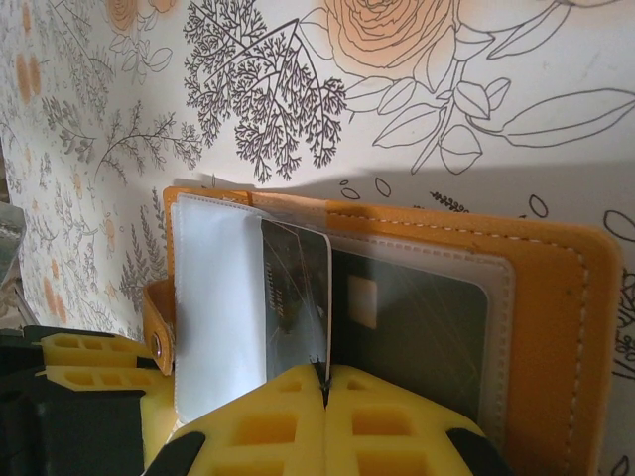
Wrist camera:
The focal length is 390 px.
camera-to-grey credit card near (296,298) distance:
4.0 inches
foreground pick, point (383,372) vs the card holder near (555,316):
the card holder near (555,316)
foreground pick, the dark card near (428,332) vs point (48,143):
the dark card near (428,332)
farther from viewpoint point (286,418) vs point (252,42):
point (252,42)
